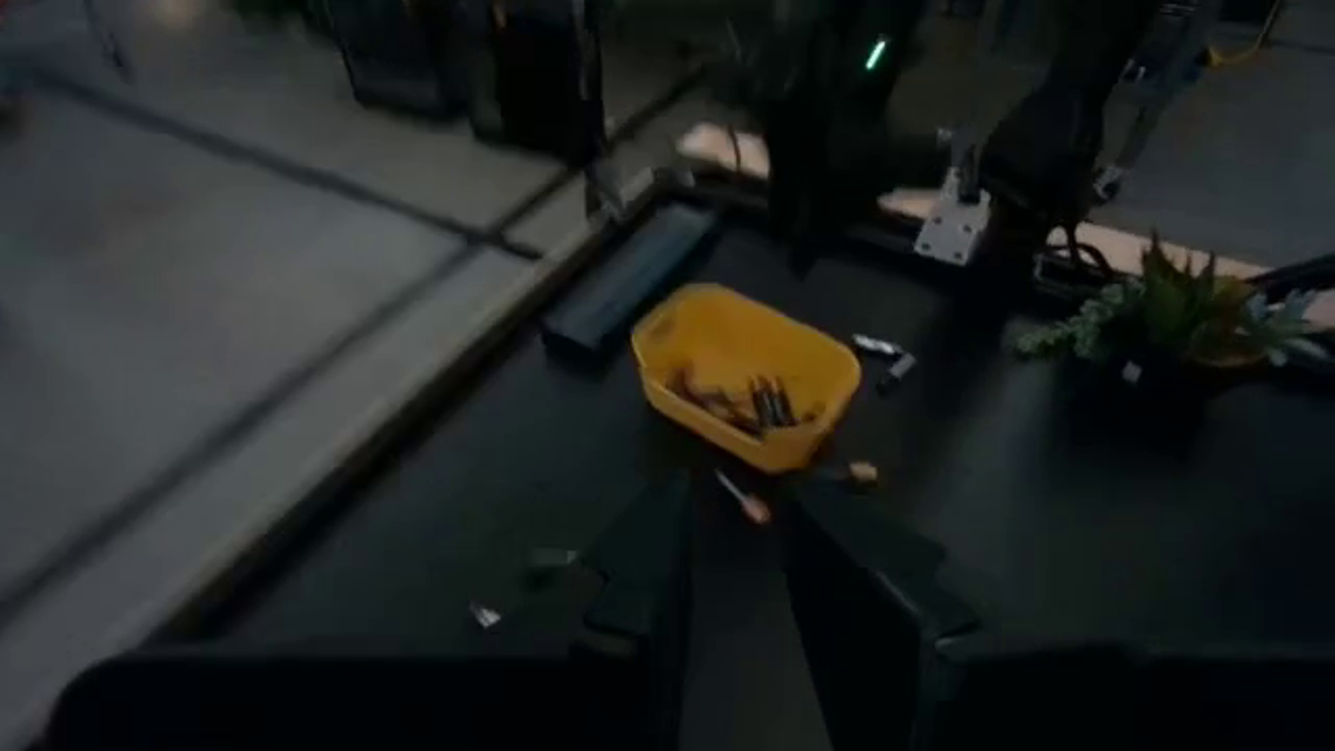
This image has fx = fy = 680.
Q1. Longest side of the yellow tray — how long?
A1. About 164 millimetres.

